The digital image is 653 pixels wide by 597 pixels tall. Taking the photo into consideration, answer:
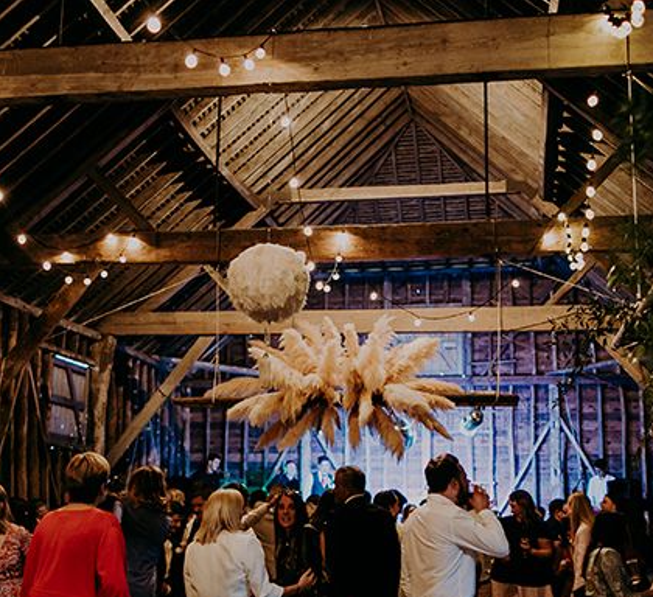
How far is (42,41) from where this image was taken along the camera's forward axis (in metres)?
9.57

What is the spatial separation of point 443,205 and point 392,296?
2277mm

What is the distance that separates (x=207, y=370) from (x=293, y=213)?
12.4 ft

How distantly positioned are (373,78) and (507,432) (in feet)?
42.1

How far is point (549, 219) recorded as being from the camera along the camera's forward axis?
10668mm

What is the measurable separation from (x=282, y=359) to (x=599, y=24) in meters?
2.75

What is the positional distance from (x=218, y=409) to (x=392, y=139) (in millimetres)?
6254

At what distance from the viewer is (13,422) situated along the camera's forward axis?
42.5 feet

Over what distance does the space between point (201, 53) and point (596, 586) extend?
3.90 metres

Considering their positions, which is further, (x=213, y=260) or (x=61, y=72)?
(x=213, y=260)

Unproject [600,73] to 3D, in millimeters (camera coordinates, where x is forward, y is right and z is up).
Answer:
(6328, 1585, 1296)

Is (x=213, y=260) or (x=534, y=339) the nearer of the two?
(x=213, y=260)

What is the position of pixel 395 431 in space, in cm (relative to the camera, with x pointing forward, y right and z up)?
(662, 42, -81)

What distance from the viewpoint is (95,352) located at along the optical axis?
15754mm

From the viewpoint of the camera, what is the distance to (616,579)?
19.9 feet

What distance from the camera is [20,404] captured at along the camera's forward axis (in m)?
13.2

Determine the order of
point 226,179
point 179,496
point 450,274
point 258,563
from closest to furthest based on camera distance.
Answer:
point 258,563 → point 179,496 → point 226,179 → point 450,274

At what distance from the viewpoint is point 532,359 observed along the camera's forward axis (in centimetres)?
1840

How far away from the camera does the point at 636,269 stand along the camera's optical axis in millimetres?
5503

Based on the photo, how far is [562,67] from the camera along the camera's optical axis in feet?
20.6

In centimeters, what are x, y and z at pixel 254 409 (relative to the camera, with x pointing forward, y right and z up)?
(659, -44, -68)

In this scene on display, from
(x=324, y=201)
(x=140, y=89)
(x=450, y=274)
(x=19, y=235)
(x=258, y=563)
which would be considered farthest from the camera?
(x=450, y=274)

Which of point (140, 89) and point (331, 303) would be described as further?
point (331, 303)
